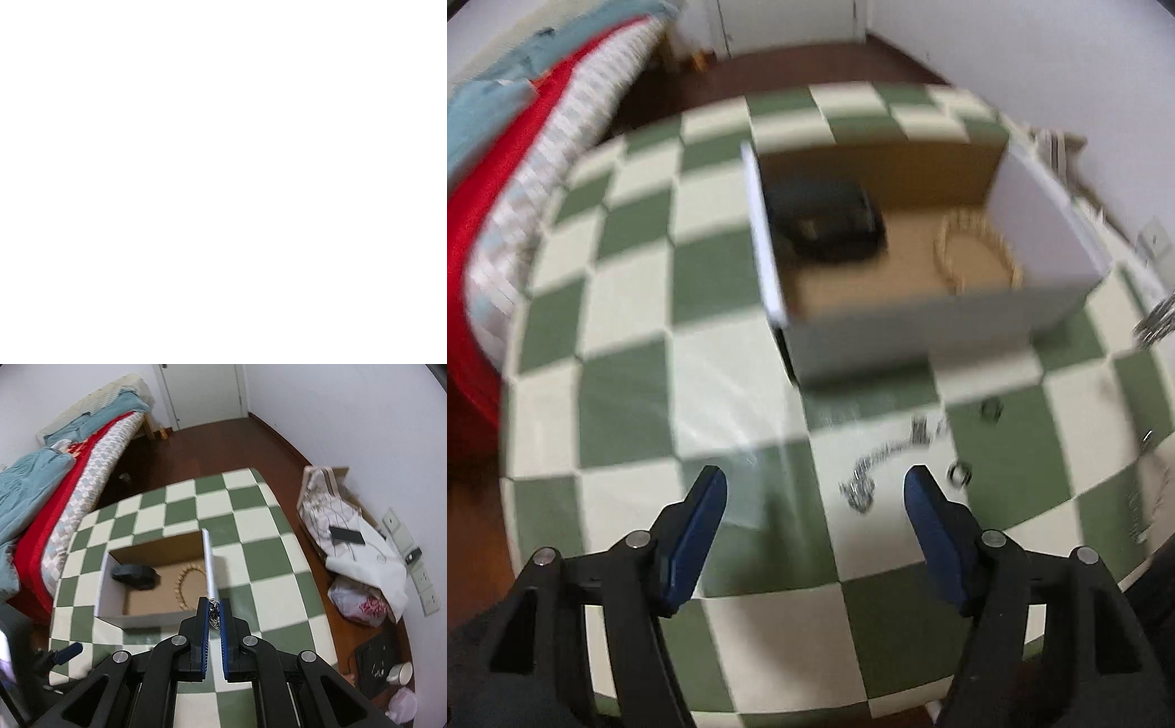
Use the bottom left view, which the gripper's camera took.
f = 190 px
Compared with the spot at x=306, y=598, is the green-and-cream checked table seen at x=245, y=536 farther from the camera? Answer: yes
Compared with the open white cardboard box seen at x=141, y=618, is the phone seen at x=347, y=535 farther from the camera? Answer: yes
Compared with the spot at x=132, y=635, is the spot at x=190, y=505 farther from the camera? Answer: yes
